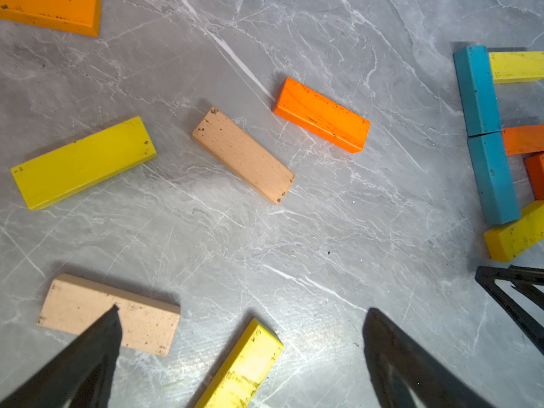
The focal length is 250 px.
From the hand camera's perspective, the plain tan wooden bar located at x=243, y=153 is offset from the gripper centerline by 0.016 m up.
The painted wooden building blocks located at x=493, y=179 lies to the gripper's right.
With respect to the fingers, the orange painted bar located at x=319, y=116 is located on the right.
In the tool frame, the up-or-down offset from the tool line to the orange painted bar located at x=319, y=116 is 0.037 m up.
